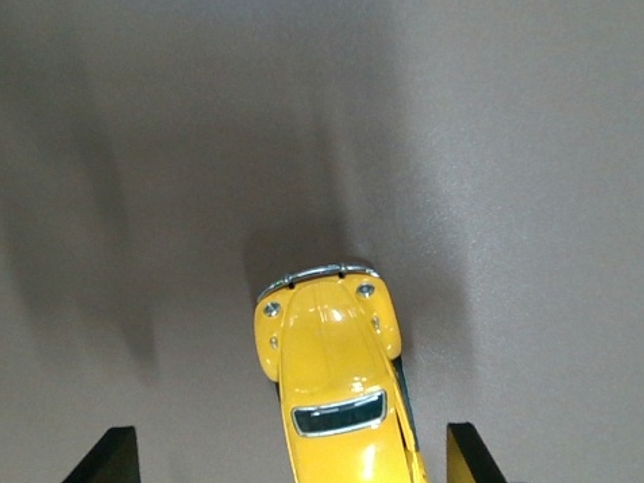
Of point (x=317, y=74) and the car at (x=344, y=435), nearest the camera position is the car at (x=344, y=435).
